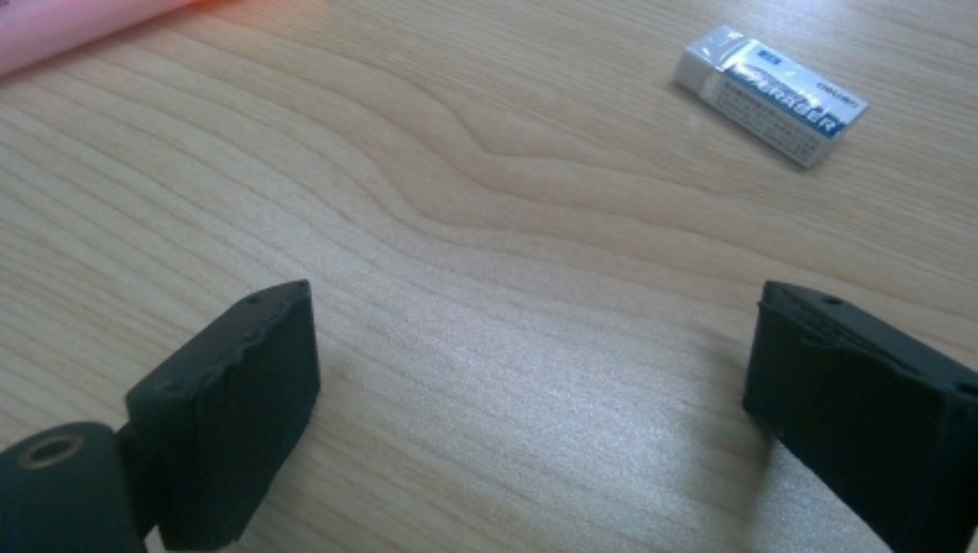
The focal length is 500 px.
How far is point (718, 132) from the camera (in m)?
0.13
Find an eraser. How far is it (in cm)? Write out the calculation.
Position in the image: (771, 95)
Opposite edges: (695, 42), (838, 138)
Apparent span = √((838 - 695)² + (138 - 42)²) = 172 px
Physical span ≈ 4.3 cm
Distance = focal length × physical span / apparent span = 500 × 4.3 / 172 = 12.5 cm
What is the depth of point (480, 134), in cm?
13.1
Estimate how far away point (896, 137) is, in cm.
13.1
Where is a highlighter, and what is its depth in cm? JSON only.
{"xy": [79, 28], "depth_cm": 14.1}
